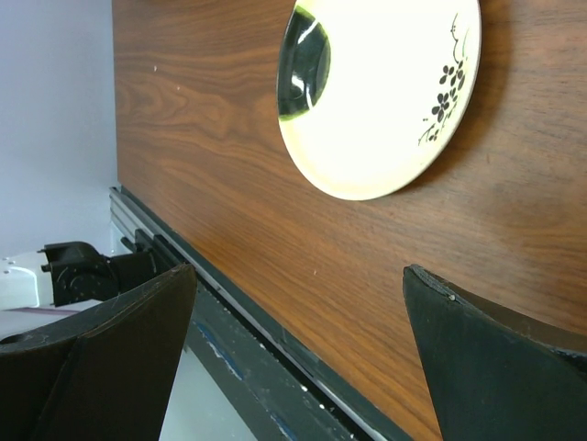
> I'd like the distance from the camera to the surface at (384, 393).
Along the camera's viewing axis, the surface at (384, 393) is 9.8 in out.
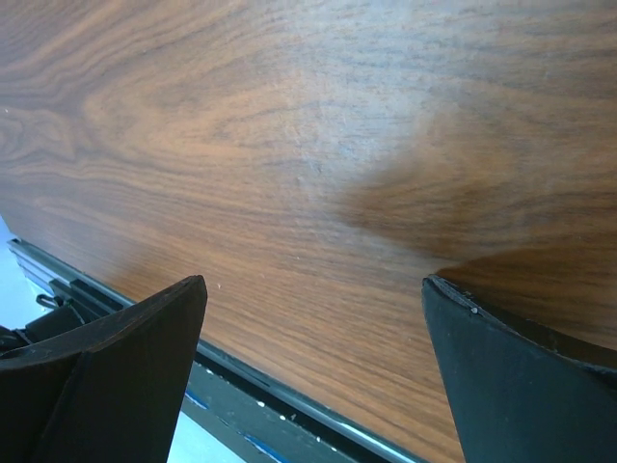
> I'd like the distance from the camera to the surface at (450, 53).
Along the camera's viewing axis, the surface at (450, 53) is 4.3 in out.
